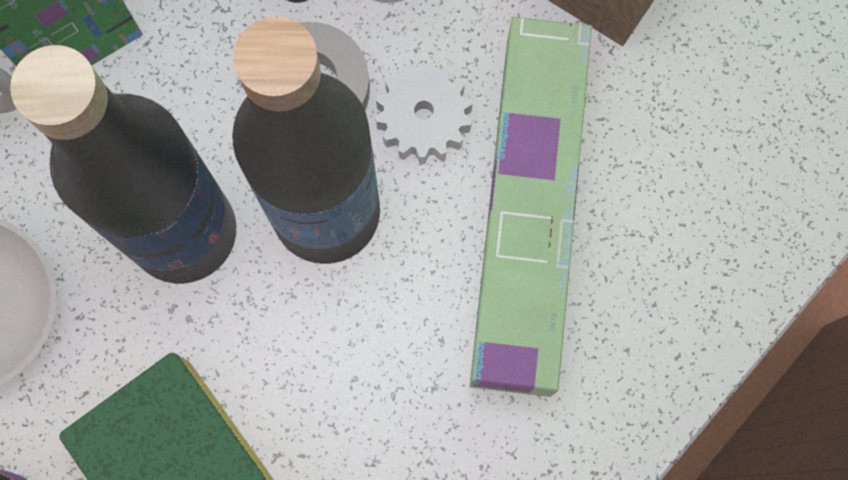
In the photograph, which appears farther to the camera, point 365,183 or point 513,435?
point 513,435

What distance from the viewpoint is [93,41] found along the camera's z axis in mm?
639

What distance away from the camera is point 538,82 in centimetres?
62.1

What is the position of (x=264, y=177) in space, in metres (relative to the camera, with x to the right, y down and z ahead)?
(-0.067, -0.026, 0.495)

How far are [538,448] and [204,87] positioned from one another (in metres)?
0.272

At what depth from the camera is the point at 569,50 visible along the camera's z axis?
625 millimetres

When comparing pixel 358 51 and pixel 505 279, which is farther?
pixel 358 51

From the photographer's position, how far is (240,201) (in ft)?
2.119

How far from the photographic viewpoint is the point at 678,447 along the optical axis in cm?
61.8

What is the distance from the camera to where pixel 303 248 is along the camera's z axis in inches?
23.79

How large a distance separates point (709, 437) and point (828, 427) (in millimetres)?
400

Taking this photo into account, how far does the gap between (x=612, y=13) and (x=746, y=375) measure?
0.683 ft

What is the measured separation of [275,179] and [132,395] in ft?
0.532

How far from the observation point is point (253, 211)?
0.645 metres

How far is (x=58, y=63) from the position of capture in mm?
418

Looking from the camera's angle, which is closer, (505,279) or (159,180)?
(159,180)

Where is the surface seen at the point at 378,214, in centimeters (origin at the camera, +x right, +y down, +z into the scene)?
(-2.4, -1.4, 63.0)

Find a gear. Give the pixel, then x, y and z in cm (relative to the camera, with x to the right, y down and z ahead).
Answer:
(416, 99), at (-0.4, -7.7, 64.4)
